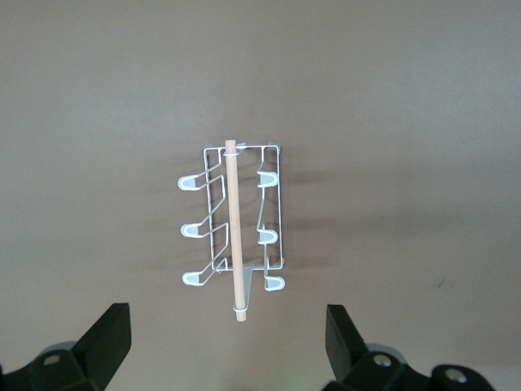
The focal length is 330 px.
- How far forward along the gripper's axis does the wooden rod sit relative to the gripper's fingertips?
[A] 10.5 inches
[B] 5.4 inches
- A
